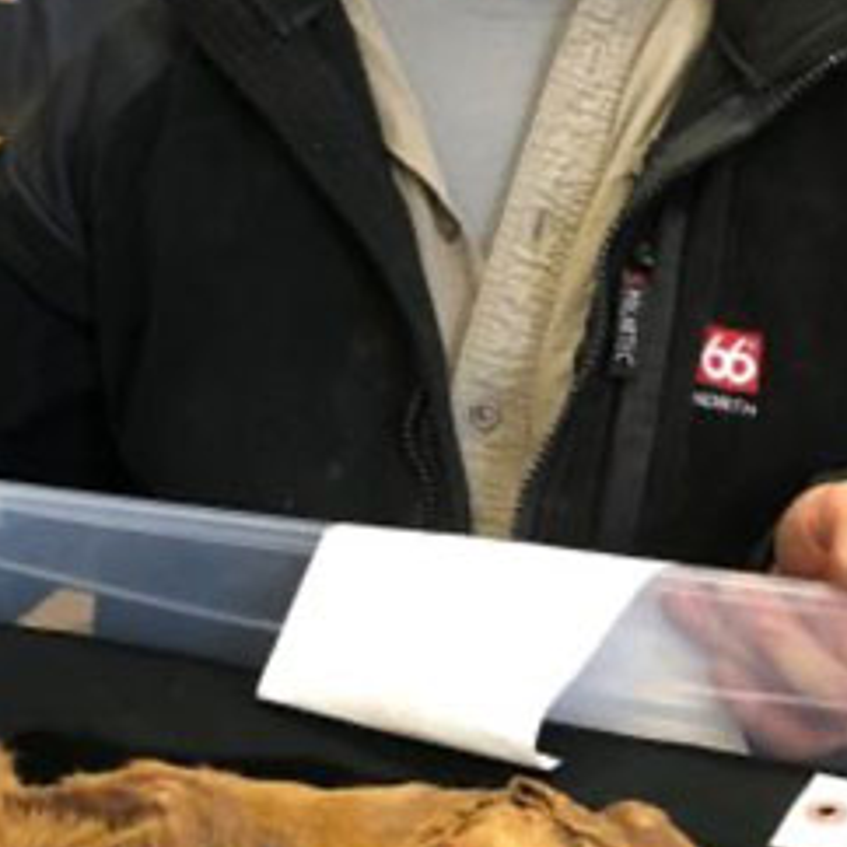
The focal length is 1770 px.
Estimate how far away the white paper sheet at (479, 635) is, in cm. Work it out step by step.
Endpoints: (257, 692), (651, 568)
Real span ≈ 15.3 cm
Span in the image = sqrt((651 - 257)^2 + (692 - 568)^2) = 413 px
Depth = focal length * real span / span in the image = 1770 * 15.3 / 413 = 65.6 cm
